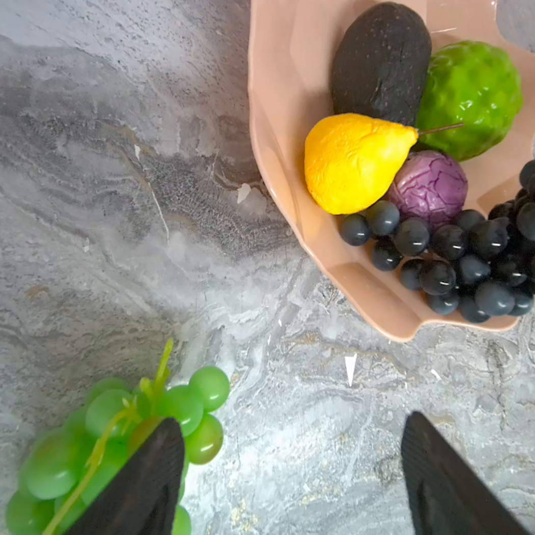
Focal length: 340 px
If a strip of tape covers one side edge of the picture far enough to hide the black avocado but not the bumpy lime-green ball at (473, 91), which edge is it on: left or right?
left
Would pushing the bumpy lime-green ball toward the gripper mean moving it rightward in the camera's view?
no
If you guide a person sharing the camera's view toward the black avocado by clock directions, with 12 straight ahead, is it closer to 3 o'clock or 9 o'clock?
3 o'clock
